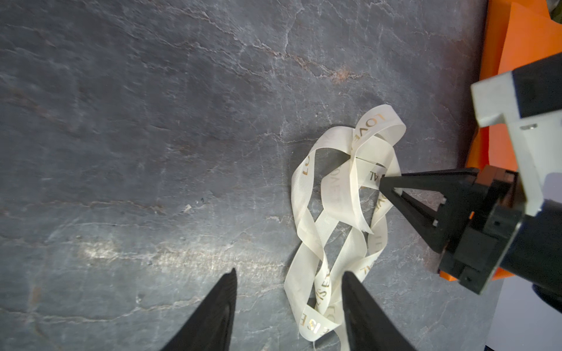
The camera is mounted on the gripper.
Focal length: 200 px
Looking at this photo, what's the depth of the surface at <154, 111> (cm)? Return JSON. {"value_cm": 12.6}
